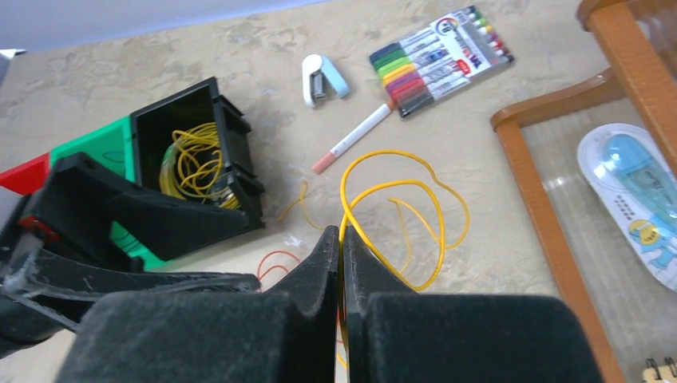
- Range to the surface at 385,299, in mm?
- ~34 millimetres
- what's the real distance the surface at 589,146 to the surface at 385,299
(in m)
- ~0.377 metres
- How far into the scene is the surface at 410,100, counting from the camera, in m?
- ~0.401 metres
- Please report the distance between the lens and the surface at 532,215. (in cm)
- ~32.5 centimetres
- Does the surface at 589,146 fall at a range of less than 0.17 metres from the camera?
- nope
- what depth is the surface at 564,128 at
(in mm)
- ~356 millimetres
